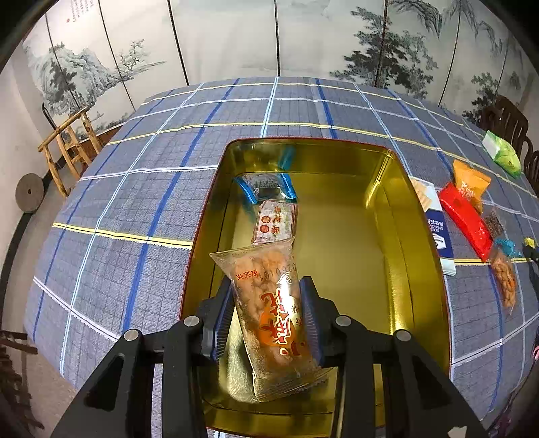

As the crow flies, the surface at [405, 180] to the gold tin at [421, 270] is 8.4 cm.
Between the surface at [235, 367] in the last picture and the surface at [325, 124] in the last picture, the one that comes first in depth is the surface at [235, 367] in the last picture.
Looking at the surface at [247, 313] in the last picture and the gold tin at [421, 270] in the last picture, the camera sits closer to the surface at [247, 313] in the last picture.
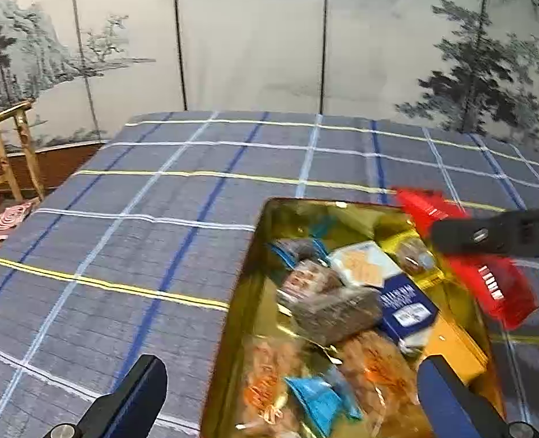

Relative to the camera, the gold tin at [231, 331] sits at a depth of 22.9 cm.
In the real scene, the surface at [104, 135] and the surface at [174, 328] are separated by 143.1 cm, point to point.
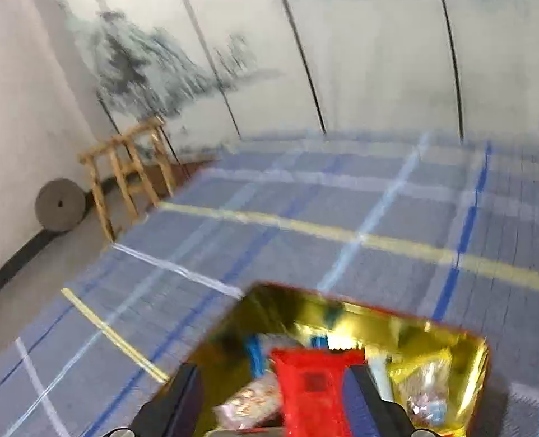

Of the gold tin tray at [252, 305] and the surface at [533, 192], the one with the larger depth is the surface at [533, 192].
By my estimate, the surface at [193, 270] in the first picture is 12.8 cm from the camera.
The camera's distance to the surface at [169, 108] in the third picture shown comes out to 170.1 cm.
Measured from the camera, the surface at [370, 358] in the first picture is 5.3 cm away.
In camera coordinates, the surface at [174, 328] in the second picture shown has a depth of 27.5 cm.
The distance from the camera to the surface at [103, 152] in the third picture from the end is 32.2 cm.
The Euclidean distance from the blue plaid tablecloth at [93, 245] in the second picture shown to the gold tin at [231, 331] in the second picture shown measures 23.0 cm.
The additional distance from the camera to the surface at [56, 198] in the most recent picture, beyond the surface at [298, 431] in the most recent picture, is 241.4 cm.
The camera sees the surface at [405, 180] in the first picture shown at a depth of 16.1 cm.
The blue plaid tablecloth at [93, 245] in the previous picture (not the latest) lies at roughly 37.0 cm from the camera.
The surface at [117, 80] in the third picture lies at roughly 174.8 cm from the camera.
